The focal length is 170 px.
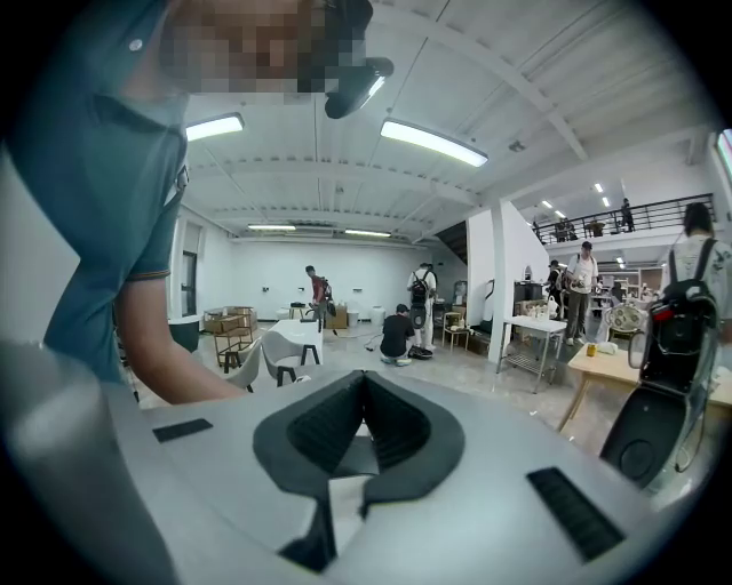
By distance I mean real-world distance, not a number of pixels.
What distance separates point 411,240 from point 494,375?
13.074 feet

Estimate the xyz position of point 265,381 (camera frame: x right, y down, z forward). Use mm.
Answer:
(-1236, 1122, 1776)

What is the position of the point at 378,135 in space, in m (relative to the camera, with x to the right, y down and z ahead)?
(0.115, -1.714, 1.546)

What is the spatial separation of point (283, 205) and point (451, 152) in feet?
10.763

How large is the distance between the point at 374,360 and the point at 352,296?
8.494 feet

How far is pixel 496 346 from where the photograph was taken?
7.446 ft

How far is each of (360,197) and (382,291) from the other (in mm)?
2809

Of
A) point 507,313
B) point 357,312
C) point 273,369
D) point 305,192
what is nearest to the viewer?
point 273,369

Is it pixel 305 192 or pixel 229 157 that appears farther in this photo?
pixel 305 192

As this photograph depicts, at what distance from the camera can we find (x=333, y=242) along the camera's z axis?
4.684 m

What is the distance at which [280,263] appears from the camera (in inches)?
183.69

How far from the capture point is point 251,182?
2.271 metres

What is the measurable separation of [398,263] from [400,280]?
0.525 m

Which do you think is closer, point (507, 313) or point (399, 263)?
point (507, 313)

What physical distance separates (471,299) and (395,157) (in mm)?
2919

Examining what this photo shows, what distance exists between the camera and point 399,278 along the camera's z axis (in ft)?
16.937

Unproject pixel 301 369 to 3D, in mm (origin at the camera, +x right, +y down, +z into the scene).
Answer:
(-568, 693, 1347)

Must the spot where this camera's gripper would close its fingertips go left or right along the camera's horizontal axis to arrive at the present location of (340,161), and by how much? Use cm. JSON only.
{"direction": "left", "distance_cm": 36.8}

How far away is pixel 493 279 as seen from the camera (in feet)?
10.420

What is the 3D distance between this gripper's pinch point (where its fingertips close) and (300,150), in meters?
2.576

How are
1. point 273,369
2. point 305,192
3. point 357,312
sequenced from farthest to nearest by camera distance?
1. point 357,312
2. point 305,192
3. point 273,369

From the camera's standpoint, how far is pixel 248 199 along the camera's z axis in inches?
108.68

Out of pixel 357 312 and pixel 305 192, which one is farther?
pixel 357 312

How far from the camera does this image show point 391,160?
6.541 ft

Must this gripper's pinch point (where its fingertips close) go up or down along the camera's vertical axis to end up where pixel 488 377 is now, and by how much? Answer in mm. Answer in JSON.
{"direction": "down", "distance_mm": 1141}

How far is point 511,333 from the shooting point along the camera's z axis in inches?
93.14

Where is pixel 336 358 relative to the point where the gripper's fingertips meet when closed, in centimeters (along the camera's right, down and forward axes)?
(-50.1, 109.2, 260.5)
